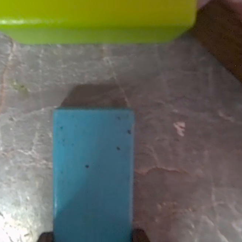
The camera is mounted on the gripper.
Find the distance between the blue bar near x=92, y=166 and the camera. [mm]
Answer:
Roughly 91 millimetres.
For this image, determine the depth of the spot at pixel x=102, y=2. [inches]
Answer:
Roughly 2.8 inches from the viewpoint.
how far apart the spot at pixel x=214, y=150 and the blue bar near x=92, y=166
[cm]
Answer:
Best guess: 5.2 centimetres.
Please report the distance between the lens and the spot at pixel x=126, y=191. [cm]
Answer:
Its depth is about 9.3 centimetres.
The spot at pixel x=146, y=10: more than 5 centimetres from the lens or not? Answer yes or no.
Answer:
yes
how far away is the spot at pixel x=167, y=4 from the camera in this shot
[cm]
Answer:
The depth is 7.4 centimetres.
